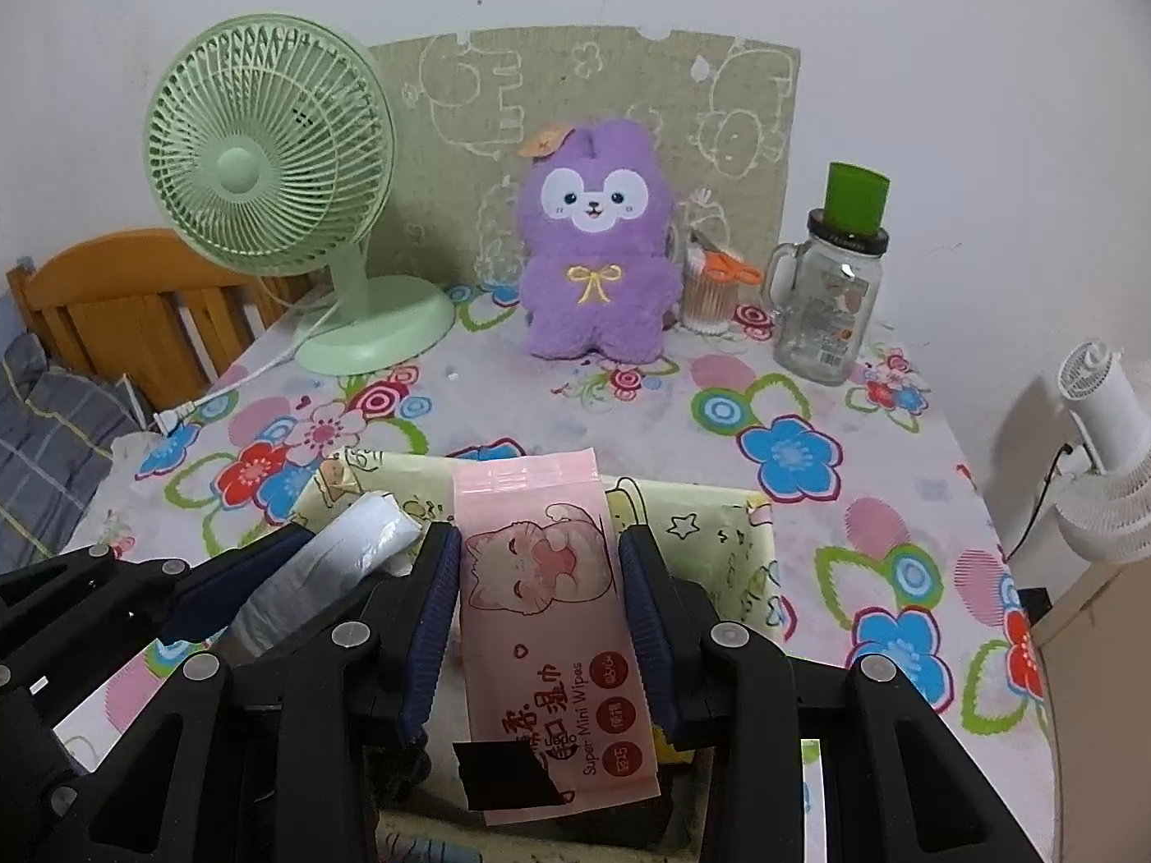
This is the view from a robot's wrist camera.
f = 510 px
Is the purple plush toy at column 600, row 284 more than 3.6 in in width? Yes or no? yes
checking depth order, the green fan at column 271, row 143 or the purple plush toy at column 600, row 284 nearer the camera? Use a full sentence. Of the green fan at column 271, row 143 and the purple plush toy at column 600, row 284, the shallower in depth is the green fan.
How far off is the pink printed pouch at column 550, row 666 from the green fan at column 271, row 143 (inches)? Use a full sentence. The Euclidean distance from the green fan at column 271, row 143 to the pink printed pouch at column 550, row 666 measures 13.4 in.
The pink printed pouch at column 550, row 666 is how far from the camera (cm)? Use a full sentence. The z-distance from the camera to the pink printed pouch at column 550, row 666 is 10.3 cm.
